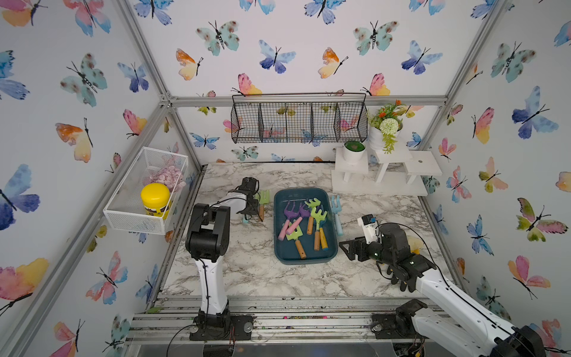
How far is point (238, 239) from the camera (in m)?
0.962
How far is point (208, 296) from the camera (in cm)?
61.6
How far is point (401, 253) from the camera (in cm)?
62.4
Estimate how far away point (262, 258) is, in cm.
91.0
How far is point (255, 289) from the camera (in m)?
0.837
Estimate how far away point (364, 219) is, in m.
0.740
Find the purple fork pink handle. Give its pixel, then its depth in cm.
(289, 214), 103.4 cm
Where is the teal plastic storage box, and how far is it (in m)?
(287, 252), 0.916 m
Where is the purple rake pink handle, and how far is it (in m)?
(304, 212), 1.039 m
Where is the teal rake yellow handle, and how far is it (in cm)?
(324, 244), 92.8 cm
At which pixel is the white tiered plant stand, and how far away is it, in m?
(381, 173), 1.093 m
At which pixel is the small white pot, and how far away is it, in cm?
(354, 150), 97.4 cm
